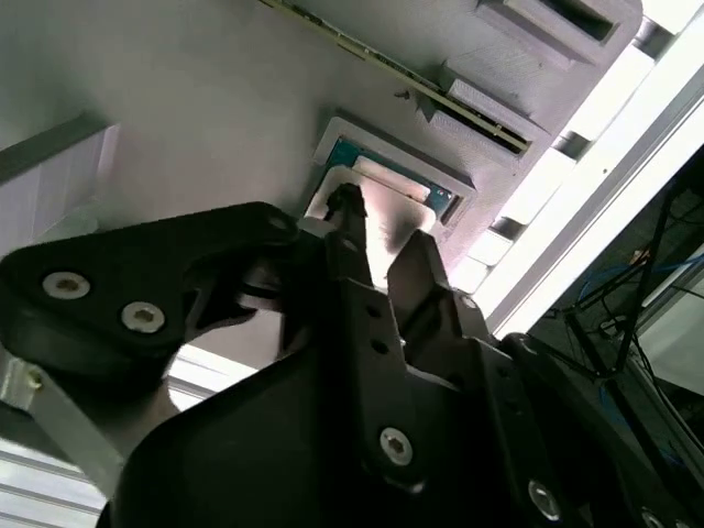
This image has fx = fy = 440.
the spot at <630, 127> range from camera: 0.16 m
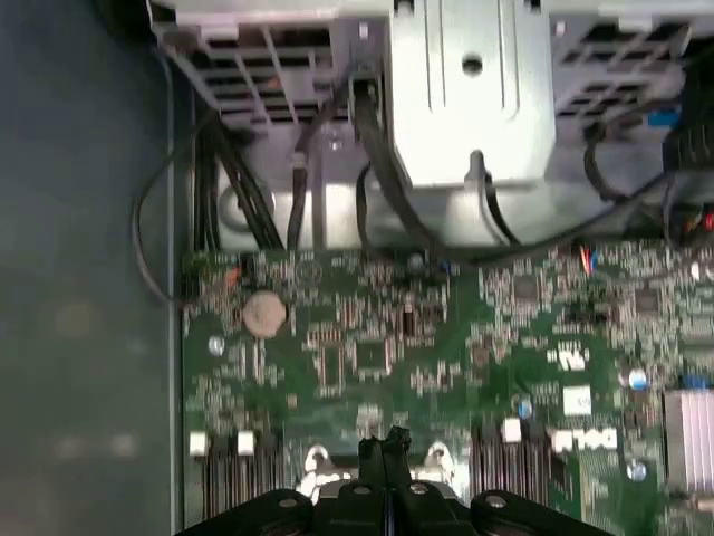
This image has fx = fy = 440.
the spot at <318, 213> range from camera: 0.23 m
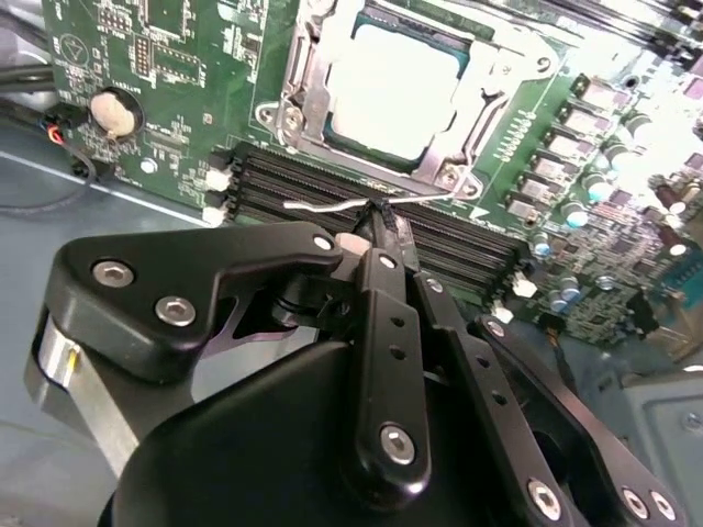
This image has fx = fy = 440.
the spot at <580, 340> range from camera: 0.24 m
